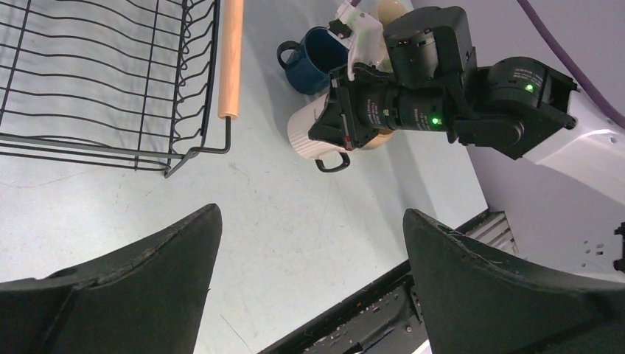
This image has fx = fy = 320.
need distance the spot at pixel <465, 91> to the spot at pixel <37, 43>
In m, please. 0.497 m
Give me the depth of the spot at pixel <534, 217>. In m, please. 0.773 m
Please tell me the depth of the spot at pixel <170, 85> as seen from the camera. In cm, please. 46.4 cm
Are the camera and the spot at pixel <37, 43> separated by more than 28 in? nope
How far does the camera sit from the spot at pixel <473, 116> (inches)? 11.4 in
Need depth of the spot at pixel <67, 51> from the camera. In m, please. 0.401 m
